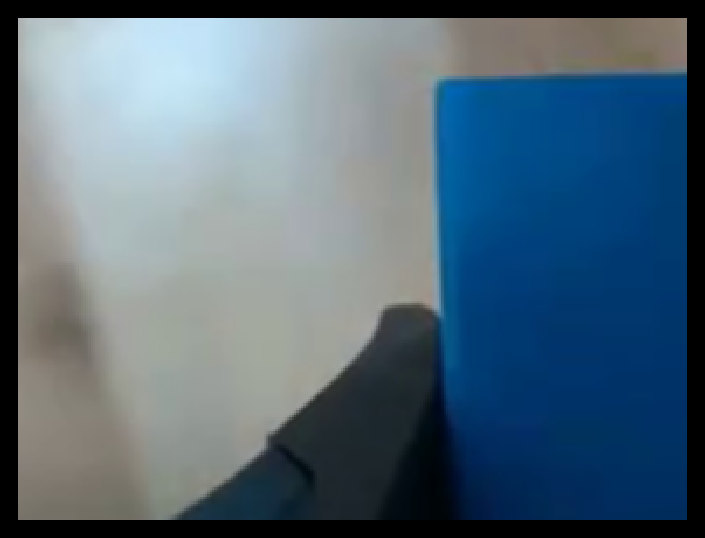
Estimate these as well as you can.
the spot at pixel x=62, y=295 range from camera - 9.6 inches
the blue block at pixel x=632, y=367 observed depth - 3.2 inches
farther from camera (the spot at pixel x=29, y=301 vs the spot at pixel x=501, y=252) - the spot at pixel x=29, y=301
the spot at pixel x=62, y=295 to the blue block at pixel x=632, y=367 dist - 7.2 inches
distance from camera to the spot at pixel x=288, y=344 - 9.5 inches
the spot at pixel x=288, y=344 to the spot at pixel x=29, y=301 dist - 2.2 inches
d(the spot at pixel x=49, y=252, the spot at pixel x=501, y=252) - 7.0 inches
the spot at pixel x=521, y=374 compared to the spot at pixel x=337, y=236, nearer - the spot at pixel x=521, y=374
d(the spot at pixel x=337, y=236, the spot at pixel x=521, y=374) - 6.0 inches
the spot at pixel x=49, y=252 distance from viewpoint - 9.5 inches
